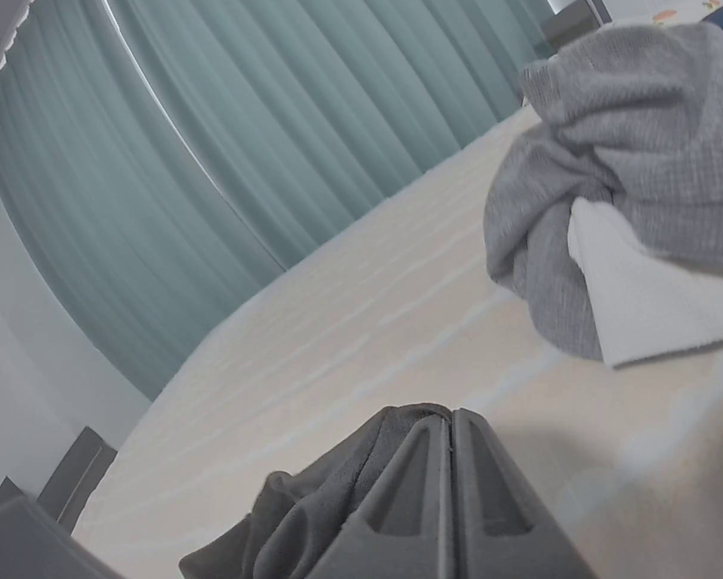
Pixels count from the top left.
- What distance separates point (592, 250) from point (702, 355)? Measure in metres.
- 0.073 metres
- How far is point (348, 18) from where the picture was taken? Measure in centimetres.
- 100.5 centimetres
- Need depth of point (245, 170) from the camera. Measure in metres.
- 1.356 metres
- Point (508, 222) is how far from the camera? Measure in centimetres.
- 19.3 centimetres
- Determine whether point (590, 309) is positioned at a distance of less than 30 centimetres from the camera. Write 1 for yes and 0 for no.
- 1
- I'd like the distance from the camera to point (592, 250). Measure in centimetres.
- 12.3 centimetres
